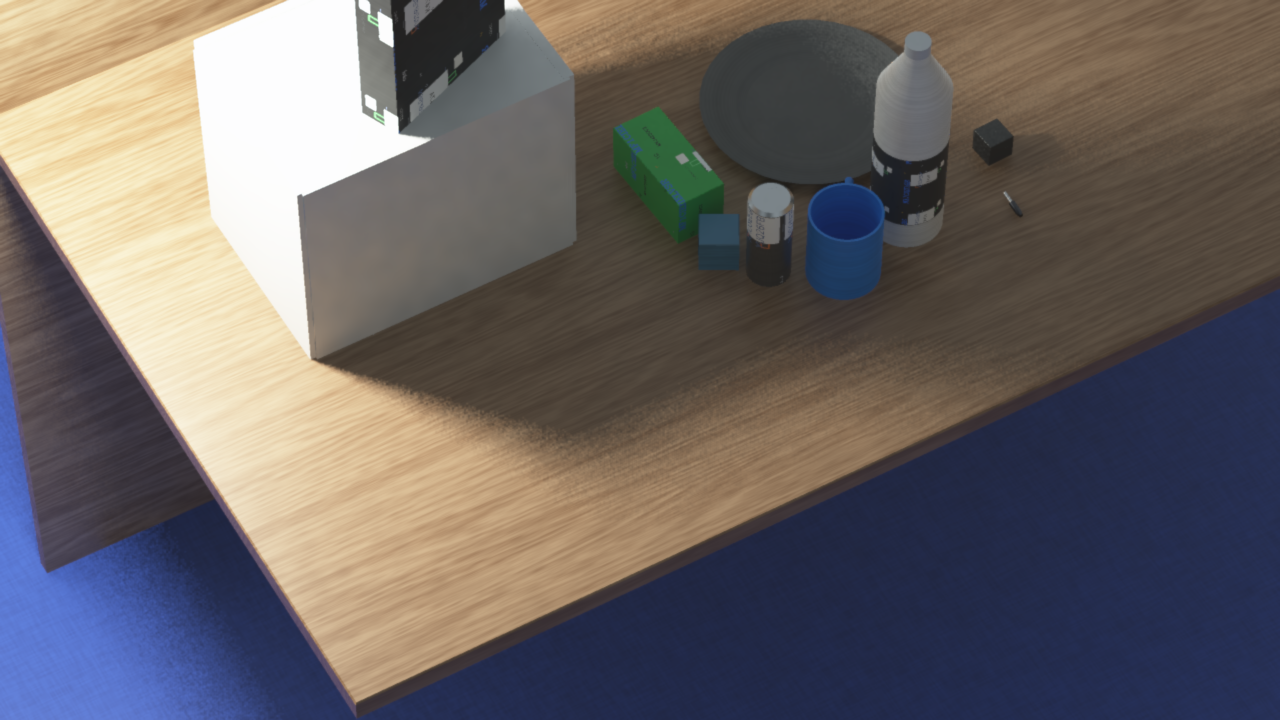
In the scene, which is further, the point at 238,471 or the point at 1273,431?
the point at 1273,431

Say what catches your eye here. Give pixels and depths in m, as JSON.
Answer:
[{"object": "block", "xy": [992, 142], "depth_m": 5.559}, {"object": "bottle", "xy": [912, 143], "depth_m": 5.357}]

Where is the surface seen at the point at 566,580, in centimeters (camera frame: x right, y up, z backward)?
(-8.2, -24.5, -520.4)

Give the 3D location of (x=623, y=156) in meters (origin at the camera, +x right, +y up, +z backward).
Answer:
(-0.019, 0.240, -5.536)

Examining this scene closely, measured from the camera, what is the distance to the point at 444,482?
528.8cm

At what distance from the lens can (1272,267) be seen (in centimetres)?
548.5

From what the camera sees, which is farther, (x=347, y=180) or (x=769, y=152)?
(x=769, y=152)

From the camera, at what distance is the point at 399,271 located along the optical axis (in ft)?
17.590

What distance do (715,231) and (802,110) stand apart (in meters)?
0.254

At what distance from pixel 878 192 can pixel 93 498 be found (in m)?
1.355

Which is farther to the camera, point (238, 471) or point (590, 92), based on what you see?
point (590, 92)

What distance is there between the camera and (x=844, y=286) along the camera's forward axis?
543.4 cm

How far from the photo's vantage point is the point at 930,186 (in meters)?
5.426

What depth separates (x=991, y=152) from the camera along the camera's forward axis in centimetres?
556.2

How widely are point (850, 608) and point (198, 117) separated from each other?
1231mm

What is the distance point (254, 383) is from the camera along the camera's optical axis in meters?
5.375

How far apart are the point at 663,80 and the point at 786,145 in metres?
0.181

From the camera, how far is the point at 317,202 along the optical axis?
17.029 feet
